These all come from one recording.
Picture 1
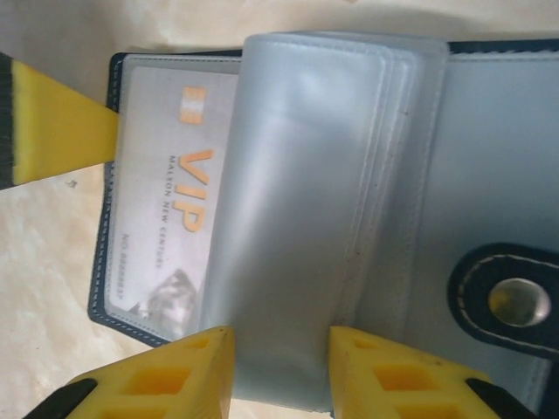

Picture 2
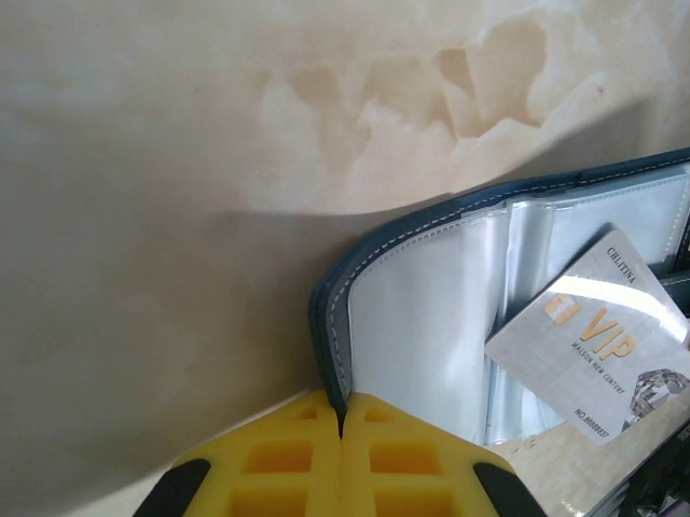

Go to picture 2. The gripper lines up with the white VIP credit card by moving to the right.
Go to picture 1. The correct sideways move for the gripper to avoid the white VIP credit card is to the right.
